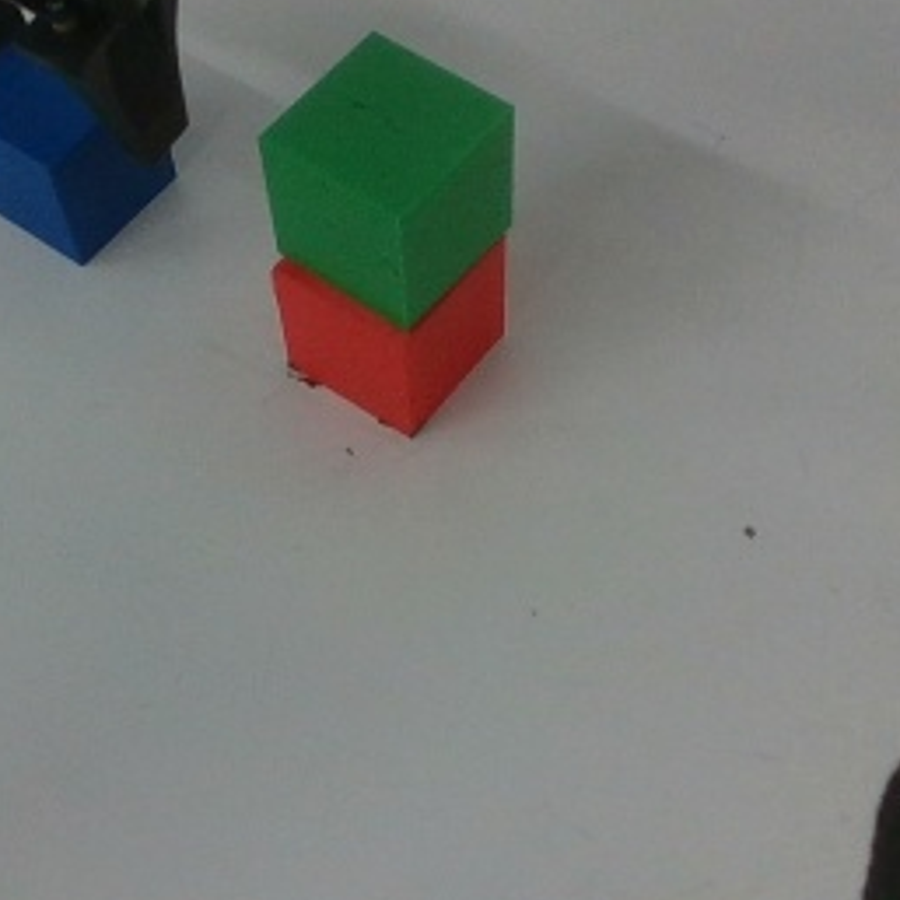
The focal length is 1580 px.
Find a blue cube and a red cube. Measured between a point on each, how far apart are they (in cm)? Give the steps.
Blue cube: pixel (61, 180), depth ≈ 50.1 cm
Red cube: pixel (386, 369), depth ≈ 46.3 cm
Offset across the image ≈ 11.8 cm
Depth offset = 50.1 − 46.3 = 3.8 cm
Distance = √(offset across the image² + depth offset²) = √(11.8² + 3.8²) = 12.4 cm
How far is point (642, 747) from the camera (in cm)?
42.6
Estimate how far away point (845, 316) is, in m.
0.498
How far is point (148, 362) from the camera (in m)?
0.507
